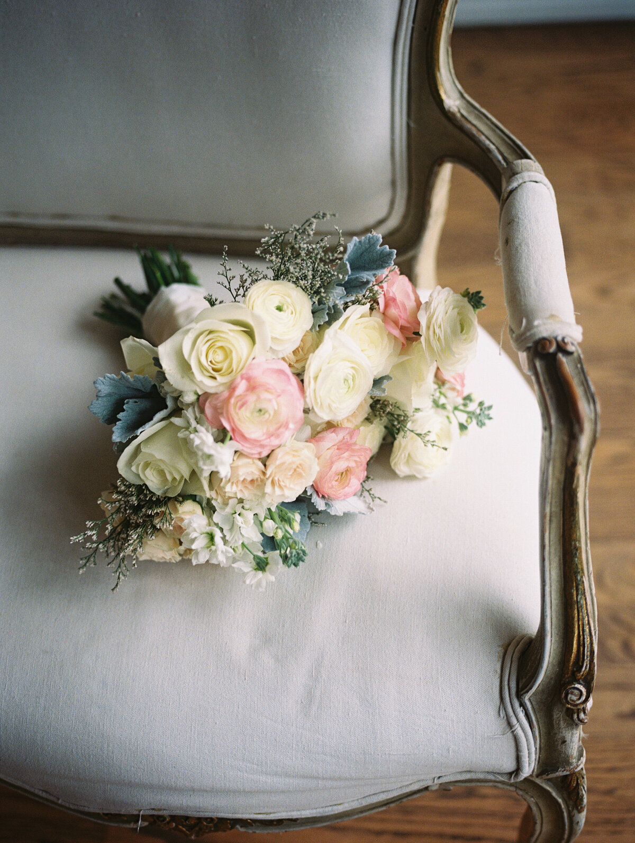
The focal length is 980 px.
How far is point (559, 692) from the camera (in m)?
0.682
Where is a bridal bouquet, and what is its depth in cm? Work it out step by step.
Pixel: (271, 400)
Edge pixels: (76, 538), (467, 292)
Apparent span = √((467 - 76)² + (538 - 292)²) = 462 px
Real span ≈ 32.8 cm
Depth = focal length × real span / apparent span = 980 × 32.8 / 462 = 69.6 cm
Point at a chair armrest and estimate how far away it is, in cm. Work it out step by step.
Pixel: (559, 469)
Edge pixels: (529, 161), (572, 768)
Apparent span = √((572 - 529)² + (768 - 161)²) = 609 px
Real span ≈ 41.5 cm
Depth = focal length × real span / apparent span = 980 × 41.5 / 609 = 66.8 cm
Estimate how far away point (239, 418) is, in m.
0.635
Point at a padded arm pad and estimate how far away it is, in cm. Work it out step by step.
Pixel: (534, 259)
Edge pixels: (522, 161), (542, 336)
Apparent span = √((542 - 522)² + (336 - 161)²) = 176 px
Real span ≈ 12.6 cm
Depth = focal length × real span / apparent span = 980 × 12.6 / 176 = 70.2 cm
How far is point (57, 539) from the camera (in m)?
0.781
